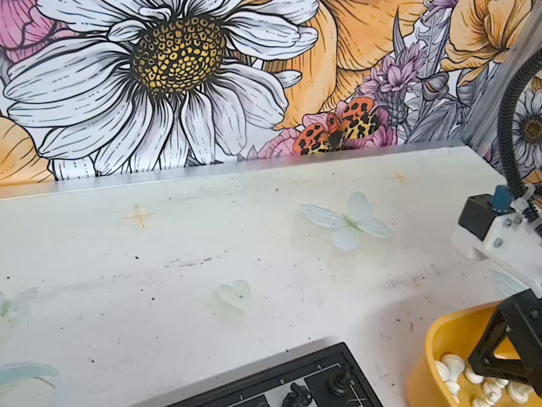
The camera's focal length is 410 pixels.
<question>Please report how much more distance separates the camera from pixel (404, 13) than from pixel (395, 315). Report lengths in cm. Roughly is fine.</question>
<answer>Pixel (404, 13) sits 13 cm further back.</answer>
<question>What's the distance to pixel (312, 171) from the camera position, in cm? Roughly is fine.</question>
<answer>The depth is 58 cm.</answer>
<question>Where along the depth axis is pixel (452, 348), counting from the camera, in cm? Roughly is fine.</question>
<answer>Somewhere near 38 cm.</answer>
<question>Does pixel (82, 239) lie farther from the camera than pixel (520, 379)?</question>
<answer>Yep.</answer>
